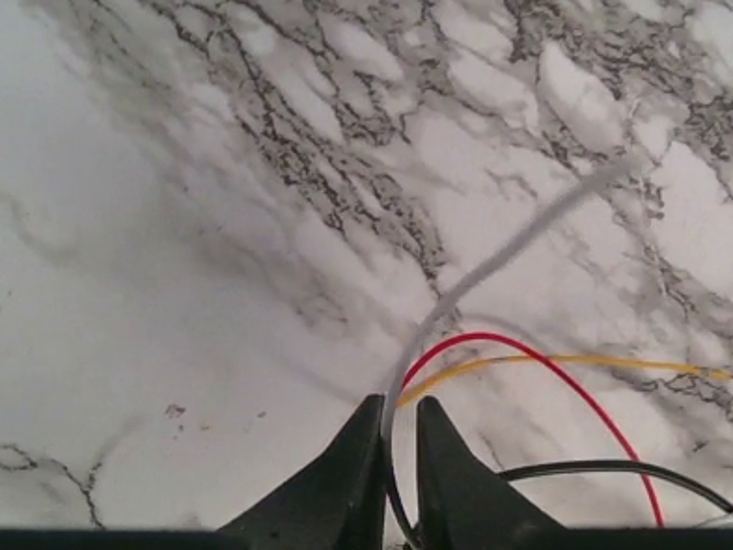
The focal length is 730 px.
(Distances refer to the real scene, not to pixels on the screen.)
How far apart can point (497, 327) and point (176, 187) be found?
95 mm

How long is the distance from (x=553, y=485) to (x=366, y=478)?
0.406ft

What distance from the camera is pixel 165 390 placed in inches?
6.56

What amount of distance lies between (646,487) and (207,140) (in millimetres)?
170

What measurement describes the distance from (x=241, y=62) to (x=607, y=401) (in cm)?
14.6

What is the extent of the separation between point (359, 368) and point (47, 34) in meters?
0.103

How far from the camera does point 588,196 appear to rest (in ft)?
0.744

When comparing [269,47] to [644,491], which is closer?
[269,47]

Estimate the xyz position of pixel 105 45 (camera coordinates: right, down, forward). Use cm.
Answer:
(-5.8, -5.1, 16.8)

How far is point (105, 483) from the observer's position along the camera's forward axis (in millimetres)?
159

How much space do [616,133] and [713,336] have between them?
80mm

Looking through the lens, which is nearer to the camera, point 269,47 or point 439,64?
point 269,47

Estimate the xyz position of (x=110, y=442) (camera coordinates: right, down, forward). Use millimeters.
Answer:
(-56, 37, 160)

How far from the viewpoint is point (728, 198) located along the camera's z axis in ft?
0.842

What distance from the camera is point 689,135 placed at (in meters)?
0.250

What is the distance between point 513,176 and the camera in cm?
21.5

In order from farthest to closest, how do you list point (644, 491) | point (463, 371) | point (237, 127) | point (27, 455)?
point (644, 491) > point (463, 371) > point (237, 127) > point (27, 455)

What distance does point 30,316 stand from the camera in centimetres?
15.6

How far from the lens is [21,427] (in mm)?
153

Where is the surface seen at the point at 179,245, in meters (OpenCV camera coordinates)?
(-0.043, -0.007, 0.171)

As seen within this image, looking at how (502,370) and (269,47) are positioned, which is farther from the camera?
(502,370)

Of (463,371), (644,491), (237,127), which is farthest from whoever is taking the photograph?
(644,491)

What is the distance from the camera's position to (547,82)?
0.224m
